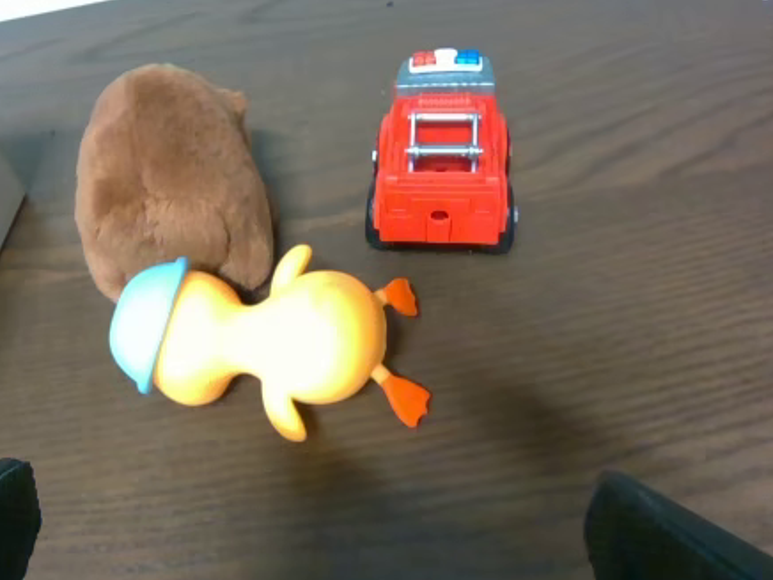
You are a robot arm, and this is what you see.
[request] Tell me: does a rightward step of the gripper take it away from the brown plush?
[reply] yes
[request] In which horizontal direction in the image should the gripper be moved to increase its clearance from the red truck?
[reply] left
